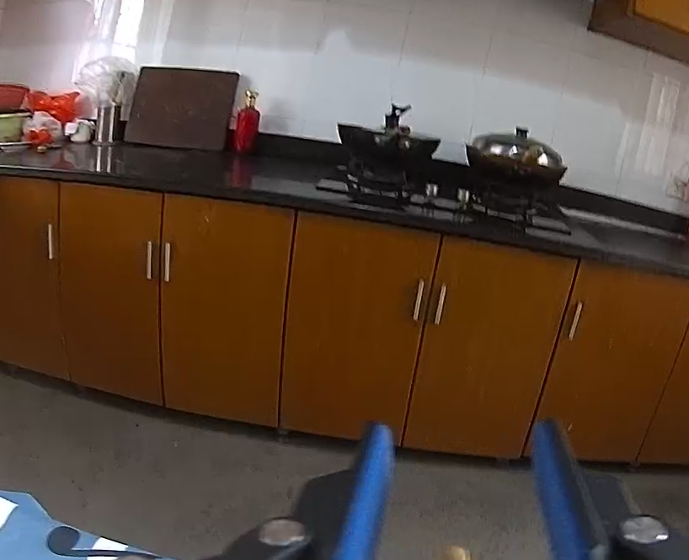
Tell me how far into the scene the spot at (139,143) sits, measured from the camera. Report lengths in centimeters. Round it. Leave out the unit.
180
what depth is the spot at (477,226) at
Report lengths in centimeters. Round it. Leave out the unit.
129
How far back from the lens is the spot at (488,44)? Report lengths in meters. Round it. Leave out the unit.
1.64
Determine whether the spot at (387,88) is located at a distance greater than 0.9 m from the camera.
Yes.
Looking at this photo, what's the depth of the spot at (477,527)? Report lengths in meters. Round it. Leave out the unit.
1.25
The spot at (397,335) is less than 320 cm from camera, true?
Yes.
